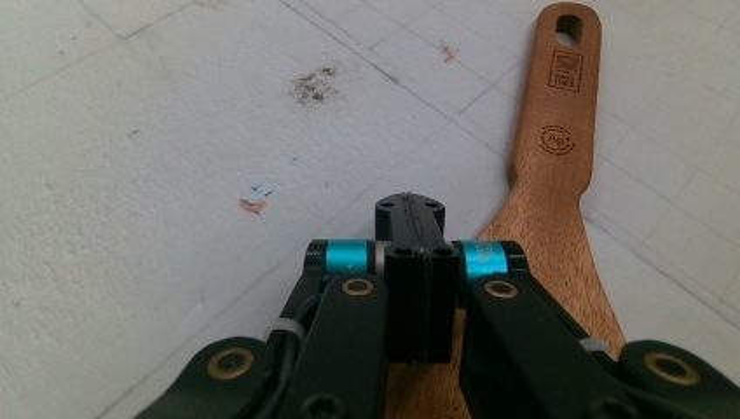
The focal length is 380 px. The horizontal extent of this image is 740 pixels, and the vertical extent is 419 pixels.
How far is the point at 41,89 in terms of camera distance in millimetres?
145

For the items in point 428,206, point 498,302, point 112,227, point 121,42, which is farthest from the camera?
point 121,42

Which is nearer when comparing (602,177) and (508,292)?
(508,292)

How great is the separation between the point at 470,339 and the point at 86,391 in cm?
9.8

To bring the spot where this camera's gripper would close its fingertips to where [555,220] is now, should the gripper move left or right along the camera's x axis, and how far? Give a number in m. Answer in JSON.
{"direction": "right", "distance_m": 0.045}

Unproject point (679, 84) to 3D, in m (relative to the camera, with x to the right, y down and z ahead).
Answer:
(0.121, -0.049, 0.147)

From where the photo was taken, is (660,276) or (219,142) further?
(219,142)

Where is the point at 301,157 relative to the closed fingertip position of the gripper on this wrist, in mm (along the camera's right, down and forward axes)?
(-33, -25, 17)

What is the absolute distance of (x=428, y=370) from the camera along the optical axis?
83mm

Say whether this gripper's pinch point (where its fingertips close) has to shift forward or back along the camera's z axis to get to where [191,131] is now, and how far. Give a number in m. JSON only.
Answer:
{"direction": "forward", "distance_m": 0.022}

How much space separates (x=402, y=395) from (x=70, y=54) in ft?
0.594

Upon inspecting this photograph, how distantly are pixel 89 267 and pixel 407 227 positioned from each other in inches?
3.82

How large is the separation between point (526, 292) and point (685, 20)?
0.579 ft

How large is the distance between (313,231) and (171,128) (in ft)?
0.222

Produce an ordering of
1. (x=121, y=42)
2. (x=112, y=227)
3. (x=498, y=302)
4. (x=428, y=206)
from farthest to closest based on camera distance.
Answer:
1. (x=121, y=42)
2. (x=112, y=227)
3. (x=428, y=206)
4. (x=498, y=302)

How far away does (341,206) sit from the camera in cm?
12.2

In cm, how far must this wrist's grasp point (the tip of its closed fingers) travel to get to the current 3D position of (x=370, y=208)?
1.4

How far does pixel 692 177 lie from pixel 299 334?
14.0cm

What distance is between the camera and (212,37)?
0.159m

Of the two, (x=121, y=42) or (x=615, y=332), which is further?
(x=121, y=42)

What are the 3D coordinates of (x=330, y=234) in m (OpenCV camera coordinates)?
(-0.012, 0.008, 0.117)

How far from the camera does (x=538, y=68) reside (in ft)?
0.454

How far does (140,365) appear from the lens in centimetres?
10.0

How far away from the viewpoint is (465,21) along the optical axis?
0.164 meters

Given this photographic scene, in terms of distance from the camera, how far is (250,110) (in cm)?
14.0

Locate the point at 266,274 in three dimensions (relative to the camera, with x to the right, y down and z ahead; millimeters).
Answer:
(-31, 19, 111)

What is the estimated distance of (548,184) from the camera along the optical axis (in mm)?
115
